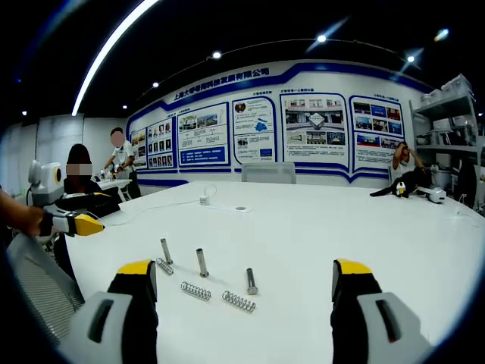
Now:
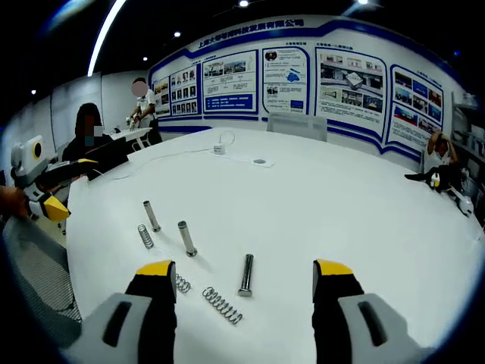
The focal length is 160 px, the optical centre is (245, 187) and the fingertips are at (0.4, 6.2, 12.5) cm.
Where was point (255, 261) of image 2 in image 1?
[254, 273]
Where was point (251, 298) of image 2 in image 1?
[258, 294]
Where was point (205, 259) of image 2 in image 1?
[217, 277]
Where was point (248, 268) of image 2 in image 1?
[251, 275]
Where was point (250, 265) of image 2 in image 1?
[251, 275]
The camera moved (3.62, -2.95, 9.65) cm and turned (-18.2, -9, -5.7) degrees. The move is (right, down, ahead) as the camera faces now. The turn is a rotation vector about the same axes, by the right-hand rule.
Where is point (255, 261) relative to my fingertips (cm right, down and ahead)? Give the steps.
Same point in image 1: (254, 273)
Lens distortion: too large to triangulate
Estimated depth: about 20.0 cm
Right of the camera: about 1.4 cm
Down from the camera: about 10.0 cm
Offset = (right, down, depth) - fingertips = (1.4, 10.0, 20.0) - (0.4, 6.2, 12.5) = (1.0, 3.8, 7.5) cm
Between the fingers? no
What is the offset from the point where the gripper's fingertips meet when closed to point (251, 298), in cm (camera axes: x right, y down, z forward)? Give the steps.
Same point in image 1: (258, 294)
Lens distortion: significant, but it mostly cancels in the depth
With the camera's turn undone = (258, 294) rotated by (18.2, 9, 5.7) degrees = (273, 235)
Disparity in y = 235 - 298 = -63 px
Pixels from centre = 235 - 187 = 48 px
Depth = (focal length * move down - pixels from centre * move ahead) / disparity = (160 * (-2.95) - 48 * 9.65) / (-63) = (-472 - 463.2) / (-63) = -935.2 / (-63) = 14.8 cm
Right of the camera: about 0.7 cm
Down from the camera: about 12.4 cm
Offset = (right, down, depth) - fingertips = (0.7, 12.4, 14.8) - (0.4, 6.2, 12.5) = (0.3, 6.2, 2.3) cm
Between the fingers? no
